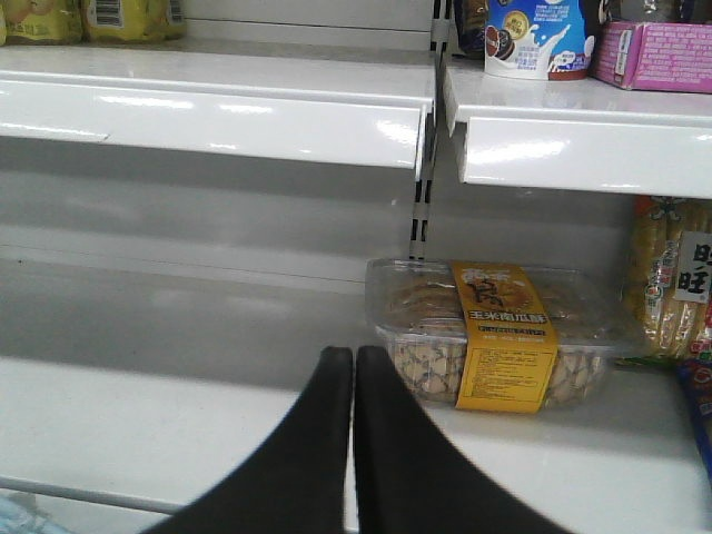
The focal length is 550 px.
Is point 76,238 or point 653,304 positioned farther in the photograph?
point 76,238

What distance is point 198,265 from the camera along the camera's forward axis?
720 millimetres

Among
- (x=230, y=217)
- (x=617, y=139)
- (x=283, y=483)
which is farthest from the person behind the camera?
(x=230, y=217)

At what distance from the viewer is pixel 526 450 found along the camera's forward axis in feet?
1.51

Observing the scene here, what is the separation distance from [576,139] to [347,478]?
0.19 m

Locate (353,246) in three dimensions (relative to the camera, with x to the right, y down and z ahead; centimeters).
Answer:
(-0.6, -0.7, 67.7)

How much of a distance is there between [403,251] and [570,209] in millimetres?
195

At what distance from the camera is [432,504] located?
0.211ft

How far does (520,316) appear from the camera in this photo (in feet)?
1.58

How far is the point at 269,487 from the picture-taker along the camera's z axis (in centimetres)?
6.7

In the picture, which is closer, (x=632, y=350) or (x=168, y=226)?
(x=632, y=350)

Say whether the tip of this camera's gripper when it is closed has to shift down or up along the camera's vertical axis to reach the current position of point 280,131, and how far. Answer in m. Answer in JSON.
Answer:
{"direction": "up", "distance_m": 0.089}

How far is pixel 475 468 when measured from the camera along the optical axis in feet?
0.24

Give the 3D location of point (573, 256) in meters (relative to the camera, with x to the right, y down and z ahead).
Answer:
(0.249, 0.005, 0.639)

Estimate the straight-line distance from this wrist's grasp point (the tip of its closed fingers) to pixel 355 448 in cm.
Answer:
1.6

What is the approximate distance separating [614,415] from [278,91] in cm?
42.6

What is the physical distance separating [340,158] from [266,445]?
0.20m

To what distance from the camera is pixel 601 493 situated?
16.68 inches

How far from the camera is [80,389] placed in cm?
51.6

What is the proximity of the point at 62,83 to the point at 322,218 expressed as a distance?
1.322 feet

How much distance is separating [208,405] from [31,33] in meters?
0.34

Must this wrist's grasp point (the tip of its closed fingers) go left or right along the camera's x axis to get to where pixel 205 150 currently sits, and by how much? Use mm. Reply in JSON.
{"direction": "left", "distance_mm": 76}

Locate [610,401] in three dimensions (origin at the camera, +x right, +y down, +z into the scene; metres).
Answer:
(0.238, 0.141, 0.524)

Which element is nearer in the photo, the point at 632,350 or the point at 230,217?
the point at 632,350

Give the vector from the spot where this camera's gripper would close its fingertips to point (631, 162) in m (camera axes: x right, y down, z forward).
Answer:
(0.113, -0.067, 0.110)

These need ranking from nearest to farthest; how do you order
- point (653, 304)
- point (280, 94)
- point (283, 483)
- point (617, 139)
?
point (283, 483) → point (617, 139) → point (280, 94) → point (653, 304)

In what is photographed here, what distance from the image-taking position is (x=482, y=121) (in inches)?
9.27
